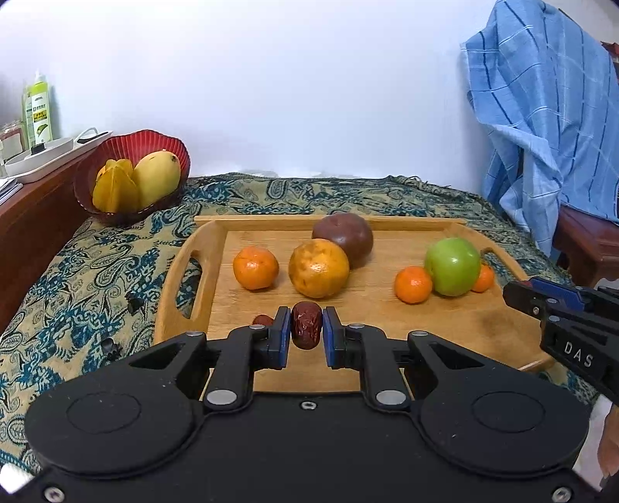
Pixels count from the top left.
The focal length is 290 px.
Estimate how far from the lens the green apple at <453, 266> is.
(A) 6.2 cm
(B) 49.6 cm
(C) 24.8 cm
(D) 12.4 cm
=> C
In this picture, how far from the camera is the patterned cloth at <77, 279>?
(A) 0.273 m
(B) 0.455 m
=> A
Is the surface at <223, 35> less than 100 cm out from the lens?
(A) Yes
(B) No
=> A
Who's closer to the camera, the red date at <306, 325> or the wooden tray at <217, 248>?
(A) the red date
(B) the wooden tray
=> A
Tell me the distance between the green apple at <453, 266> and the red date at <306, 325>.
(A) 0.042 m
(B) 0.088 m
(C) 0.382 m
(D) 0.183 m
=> D
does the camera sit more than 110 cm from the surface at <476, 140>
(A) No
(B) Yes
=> A
